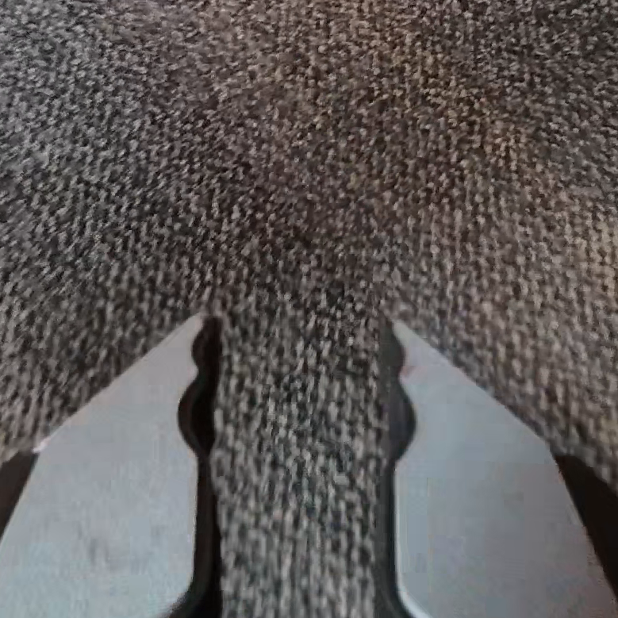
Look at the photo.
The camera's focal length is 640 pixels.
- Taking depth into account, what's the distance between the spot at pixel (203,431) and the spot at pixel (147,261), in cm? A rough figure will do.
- 25 cm
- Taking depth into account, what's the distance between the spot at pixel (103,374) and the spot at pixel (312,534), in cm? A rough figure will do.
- 13 cm
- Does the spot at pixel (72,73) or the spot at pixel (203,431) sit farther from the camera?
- the spot at pixel (72,73)
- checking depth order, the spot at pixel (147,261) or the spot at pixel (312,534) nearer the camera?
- the spot at pixel (312,534)
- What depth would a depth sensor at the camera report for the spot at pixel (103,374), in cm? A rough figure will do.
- 31 cm
